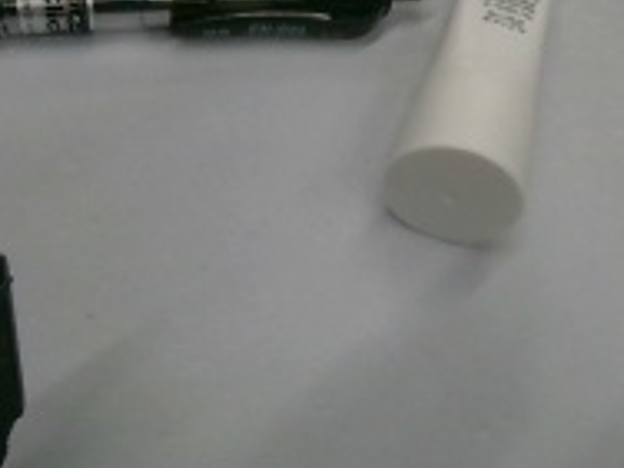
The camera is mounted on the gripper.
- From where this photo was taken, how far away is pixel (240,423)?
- Approx. 12 cm
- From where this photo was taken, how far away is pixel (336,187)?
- Approx. 14 cm
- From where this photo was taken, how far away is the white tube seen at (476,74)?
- Approx. 13 cm
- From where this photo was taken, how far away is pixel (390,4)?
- Approx. 17 cm
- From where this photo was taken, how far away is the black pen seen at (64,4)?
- Approx. 15 cm
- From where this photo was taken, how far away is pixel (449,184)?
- Approx. 13 cm
